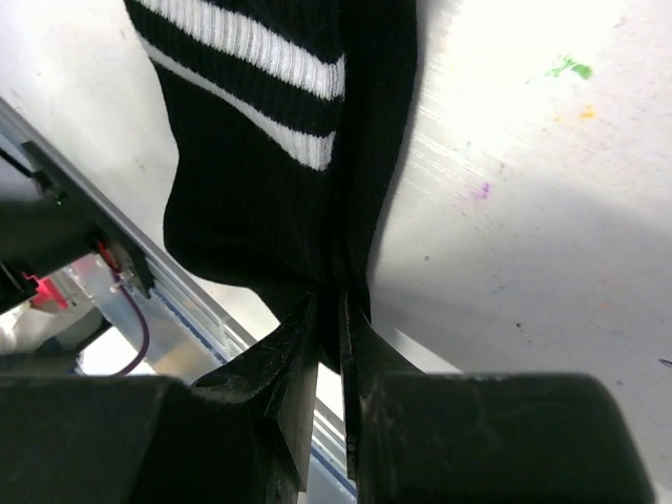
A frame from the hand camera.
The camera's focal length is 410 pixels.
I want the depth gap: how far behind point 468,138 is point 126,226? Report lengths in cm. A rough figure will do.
Approximately 24 cm
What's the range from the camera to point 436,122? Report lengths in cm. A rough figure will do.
Approximately 9 cm
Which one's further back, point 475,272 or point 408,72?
Point 475,272
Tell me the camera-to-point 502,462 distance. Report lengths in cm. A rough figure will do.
Approximately 3 cm
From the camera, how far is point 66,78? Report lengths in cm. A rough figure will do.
Approximately 23 cm
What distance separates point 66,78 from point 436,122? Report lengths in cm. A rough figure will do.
Approximately 24 cm
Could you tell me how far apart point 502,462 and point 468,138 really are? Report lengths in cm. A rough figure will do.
Approximately 7 cm
